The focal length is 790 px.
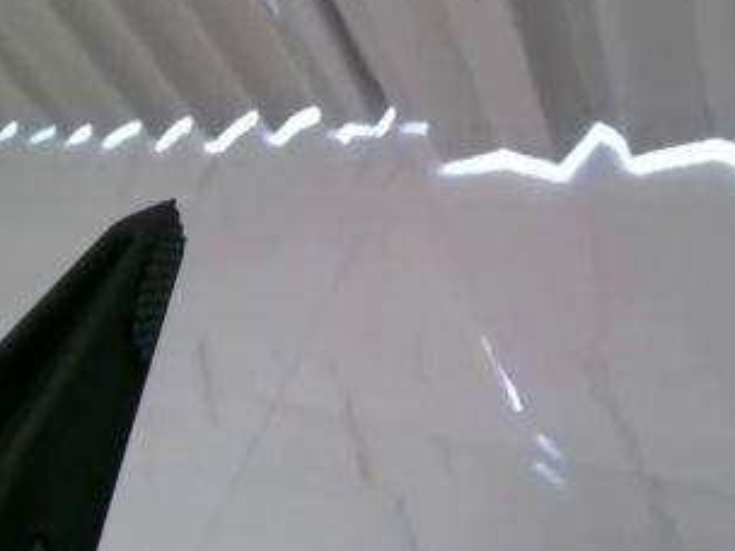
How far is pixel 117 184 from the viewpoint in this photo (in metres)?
1.951

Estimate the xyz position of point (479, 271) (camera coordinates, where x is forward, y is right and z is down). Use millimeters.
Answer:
(1384, 200, -6)

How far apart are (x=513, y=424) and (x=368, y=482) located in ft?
0.777

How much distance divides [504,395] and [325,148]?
2.487 feet

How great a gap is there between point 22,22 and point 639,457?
1.652 meters

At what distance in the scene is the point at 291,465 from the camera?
4.185 ft

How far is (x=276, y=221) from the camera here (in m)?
1.665

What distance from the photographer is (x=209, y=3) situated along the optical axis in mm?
1611

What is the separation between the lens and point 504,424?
118.9 cm

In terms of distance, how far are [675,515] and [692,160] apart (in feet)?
2.075

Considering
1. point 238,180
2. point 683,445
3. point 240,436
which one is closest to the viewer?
point 683,445

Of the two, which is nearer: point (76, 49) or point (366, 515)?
point (366, 515)

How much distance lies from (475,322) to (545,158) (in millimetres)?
376

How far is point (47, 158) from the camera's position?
2.119m

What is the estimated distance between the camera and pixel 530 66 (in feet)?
4.392

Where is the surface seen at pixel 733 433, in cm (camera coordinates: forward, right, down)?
(105.2, 50.1, 21.7)

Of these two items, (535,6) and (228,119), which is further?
(228,119)

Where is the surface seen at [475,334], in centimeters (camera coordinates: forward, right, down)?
(130.6, 18.0, 9.9)

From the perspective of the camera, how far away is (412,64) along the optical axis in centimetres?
147.3

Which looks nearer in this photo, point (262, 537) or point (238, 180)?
point (262, 537)

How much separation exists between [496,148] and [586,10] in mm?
357

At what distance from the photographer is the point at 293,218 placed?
1645 millimetres

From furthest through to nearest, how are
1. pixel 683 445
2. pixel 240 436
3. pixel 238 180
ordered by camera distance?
pixel 238 180, pixel 240 436, pixel 683 445
